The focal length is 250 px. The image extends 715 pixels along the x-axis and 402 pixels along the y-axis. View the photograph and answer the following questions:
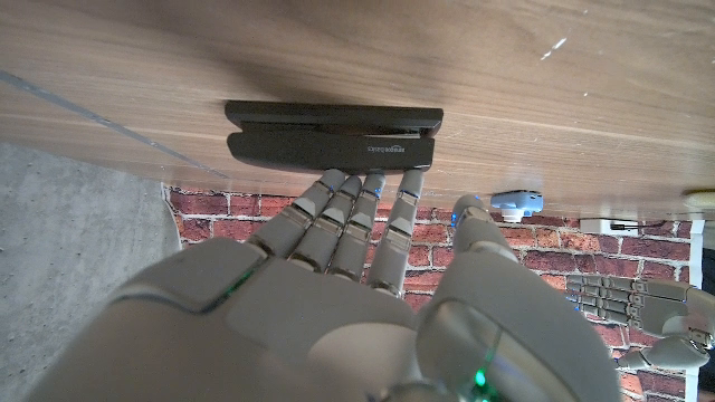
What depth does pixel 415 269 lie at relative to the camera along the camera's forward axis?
819mm

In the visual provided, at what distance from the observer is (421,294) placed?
801 mm
